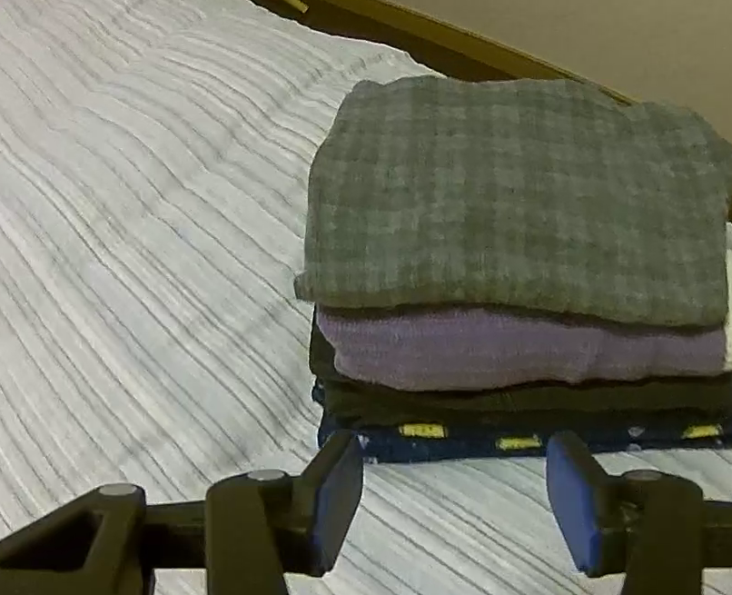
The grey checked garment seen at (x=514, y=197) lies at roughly 38.9 cm from the camera.
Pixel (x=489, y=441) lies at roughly 47.8 cm from the camera.
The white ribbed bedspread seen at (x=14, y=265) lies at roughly 68.0 cm from the camera.
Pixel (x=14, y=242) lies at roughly 70.0 cm from the camera.
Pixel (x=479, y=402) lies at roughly 43.7 cm from the camera.
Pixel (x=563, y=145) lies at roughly 42.4 cm from the camera.
